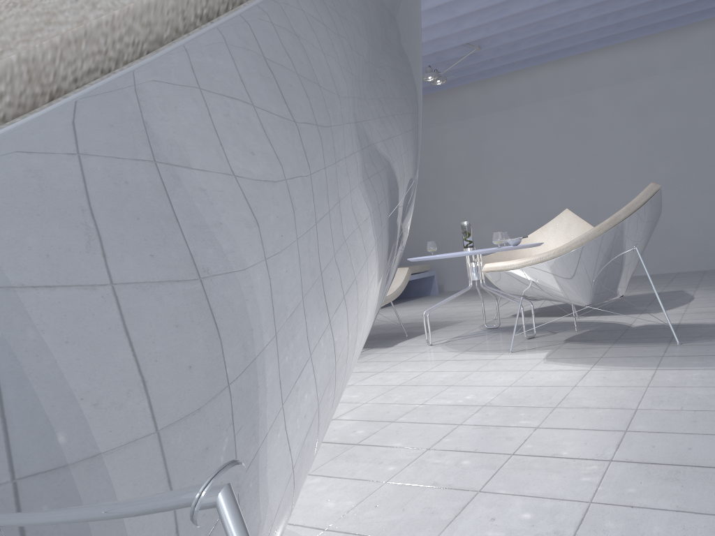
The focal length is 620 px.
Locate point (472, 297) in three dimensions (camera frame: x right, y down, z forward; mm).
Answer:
(1237, 320, 6668)

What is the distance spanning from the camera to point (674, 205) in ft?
21.8

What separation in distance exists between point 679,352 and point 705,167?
460 centimetres

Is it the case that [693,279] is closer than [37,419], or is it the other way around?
[37,419]

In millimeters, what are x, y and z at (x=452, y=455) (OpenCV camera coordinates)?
(266, 523, 1726)

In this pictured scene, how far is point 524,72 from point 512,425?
6.28m

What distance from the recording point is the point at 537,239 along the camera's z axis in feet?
15.8

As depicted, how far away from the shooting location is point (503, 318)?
457 centimetres

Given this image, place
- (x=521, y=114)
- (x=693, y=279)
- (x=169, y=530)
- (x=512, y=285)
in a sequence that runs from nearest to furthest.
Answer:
1. (x=169, y=530)
2. (x=512, y=285)
3. (x=693, y=279)
4. (x=521, y=114)

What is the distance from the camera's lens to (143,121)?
0.19 metres

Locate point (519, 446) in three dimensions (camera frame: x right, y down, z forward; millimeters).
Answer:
(452, 499, 1733)

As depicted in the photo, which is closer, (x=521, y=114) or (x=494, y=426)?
(x=494, y=426)

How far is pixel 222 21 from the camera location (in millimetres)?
199

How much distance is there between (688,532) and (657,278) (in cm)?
570

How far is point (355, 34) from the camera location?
26 centimetres

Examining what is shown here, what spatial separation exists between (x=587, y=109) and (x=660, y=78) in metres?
0.79

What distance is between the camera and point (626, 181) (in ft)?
22.5

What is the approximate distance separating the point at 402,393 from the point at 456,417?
47 centimetres

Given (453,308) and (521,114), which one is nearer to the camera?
(453,308)

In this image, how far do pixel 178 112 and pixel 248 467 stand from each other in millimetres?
221

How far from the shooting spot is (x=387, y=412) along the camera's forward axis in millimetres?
2276

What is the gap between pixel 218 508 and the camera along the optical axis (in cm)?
33

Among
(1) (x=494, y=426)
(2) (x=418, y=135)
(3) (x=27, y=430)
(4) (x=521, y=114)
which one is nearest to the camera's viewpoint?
(3) (x=27, y=430)
